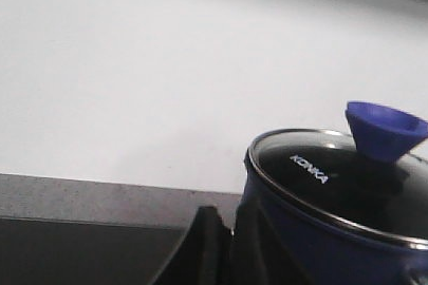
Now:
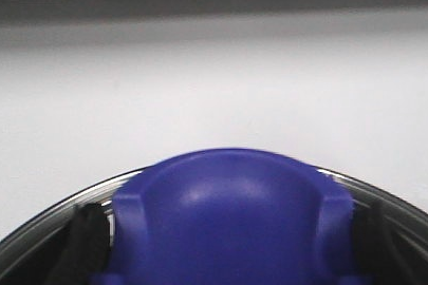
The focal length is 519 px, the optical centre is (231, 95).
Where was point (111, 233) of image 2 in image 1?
on the gripper
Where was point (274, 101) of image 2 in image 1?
[249, 27]
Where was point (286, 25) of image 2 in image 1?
out of view
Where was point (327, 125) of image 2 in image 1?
[282, 55]
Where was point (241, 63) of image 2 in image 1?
out of view
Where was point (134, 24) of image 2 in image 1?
out of view
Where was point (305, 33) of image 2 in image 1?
out of view
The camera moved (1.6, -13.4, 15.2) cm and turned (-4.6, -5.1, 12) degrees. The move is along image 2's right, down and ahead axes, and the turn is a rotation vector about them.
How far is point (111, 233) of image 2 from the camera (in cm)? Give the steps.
In image 1: it moves with the camera, so can't triangulate
Estimated depth ≈ 11.7 cm
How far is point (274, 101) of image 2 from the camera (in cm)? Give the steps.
In image 1: (249, 27)
Lens distortion: small
With the camera's turn undone = (249, 27) rotated by (4.6, 5.1, -12) degrees = (276, -23)
Shift in y = -23 − 101 = -124 px
Pixels from centre = -23 − 95 = -118 px
Depth = (focal length × move down − pixels from centre × move ahead) / shift = (519 × (-13.4) − (-118) × 15.2) / (-124) = (-6954.6 − (-1793.6)) / (-124) = -5161 / (-124) = 41.6 cm
